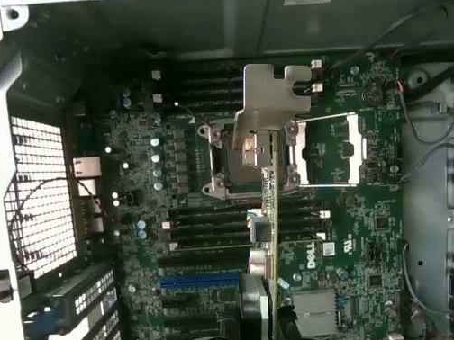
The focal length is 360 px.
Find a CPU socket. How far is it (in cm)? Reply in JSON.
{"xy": [240, 175], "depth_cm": 33.8}
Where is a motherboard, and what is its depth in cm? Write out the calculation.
Location: (360, 248)
Endpoints: (107, 210), (401, 201)
Size in the image = sqrt((401 - 107)^2 + (210 - 201)^2) = 294 px
Actual size: about 28.5 cm
Depth = focal length * actual size / size in the image = 360 * 28.5 / 294 = 34.9 cm
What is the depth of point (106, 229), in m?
0.341
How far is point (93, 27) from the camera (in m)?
0.231
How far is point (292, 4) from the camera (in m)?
0.229
